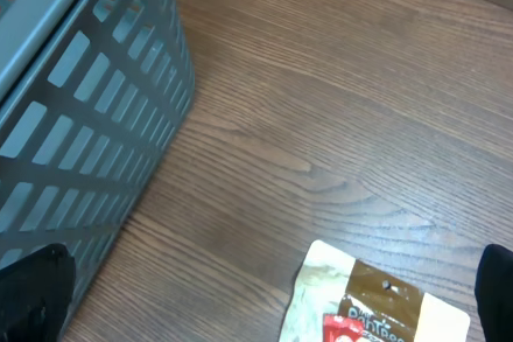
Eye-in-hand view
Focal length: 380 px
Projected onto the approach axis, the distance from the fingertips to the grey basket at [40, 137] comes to 93 mm.
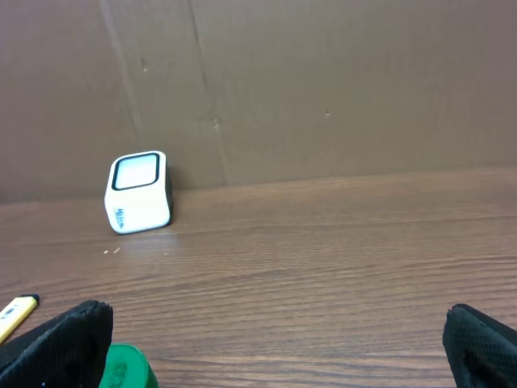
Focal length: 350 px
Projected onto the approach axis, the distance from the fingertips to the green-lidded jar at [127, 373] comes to 70 mm.
